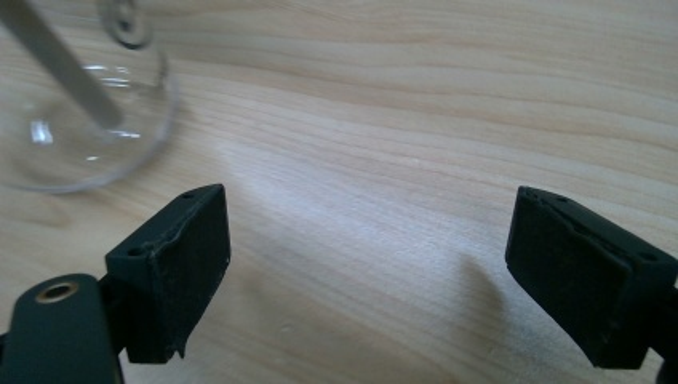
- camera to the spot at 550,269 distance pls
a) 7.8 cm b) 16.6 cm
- a)
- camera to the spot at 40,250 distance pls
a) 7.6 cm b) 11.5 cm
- b)
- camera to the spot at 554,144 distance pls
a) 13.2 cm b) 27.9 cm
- a)
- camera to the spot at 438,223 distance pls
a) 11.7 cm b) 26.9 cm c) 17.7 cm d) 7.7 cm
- a)
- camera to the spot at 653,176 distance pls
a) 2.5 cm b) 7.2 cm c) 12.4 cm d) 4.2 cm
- c)
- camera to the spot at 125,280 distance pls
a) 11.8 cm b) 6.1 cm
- b)
